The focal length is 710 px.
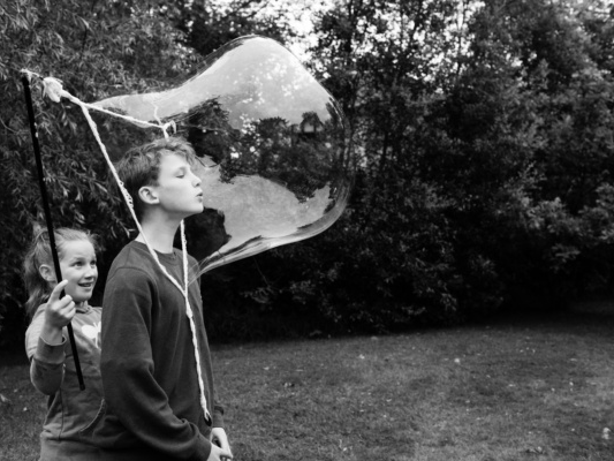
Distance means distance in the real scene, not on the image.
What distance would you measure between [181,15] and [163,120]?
285 inches

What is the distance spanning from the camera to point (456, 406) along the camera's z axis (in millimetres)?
6203

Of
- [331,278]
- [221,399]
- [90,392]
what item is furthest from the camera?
[331,278]

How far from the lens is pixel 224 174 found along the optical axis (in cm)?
247

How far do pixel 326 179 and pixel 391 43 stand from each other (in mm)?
6884

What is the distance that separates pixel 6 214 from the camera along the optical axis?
5659 mm

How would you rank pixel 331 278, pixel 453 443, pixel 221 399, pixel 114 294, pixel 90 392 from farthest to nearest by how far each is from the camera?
pixel 331 278, pixel 221 399, pixel 453 443, pixel 90 392, pixel 114 294

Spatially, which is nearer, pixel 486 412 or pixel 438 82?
pixel 486 412

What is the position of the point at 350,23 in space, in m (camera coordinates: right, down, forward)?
(0.57, -2.68, 9.25)

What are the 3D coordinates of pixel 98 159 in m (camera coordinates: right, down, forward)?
(-1.72, -0.59, 5.86)

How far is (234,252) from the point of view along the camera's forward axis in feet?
8.11

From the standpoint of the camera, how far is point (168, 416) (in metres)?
1.71

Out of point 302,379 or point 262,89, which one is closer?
point 262,89

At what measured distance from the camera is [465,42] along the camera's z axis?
30.6ft

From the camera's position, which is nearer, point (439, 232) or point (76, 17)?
point (76, 17)

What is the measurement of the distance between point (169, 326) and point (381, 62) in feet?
26.1

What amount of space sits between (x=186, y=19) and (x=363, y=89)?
8.29 ft

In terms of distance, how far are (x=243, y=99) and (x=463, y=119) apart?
7.29 meters

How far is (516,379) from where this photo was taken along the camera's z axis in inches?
275

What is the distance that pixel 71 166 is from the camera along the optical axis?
5.22m

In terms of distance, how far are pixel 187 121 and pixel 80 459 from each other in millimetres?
1116

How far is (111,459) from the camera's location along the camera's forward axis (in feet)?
5.93

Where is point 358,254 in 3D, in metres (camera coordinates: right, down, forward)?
(0.66, 0.30, 9.14)
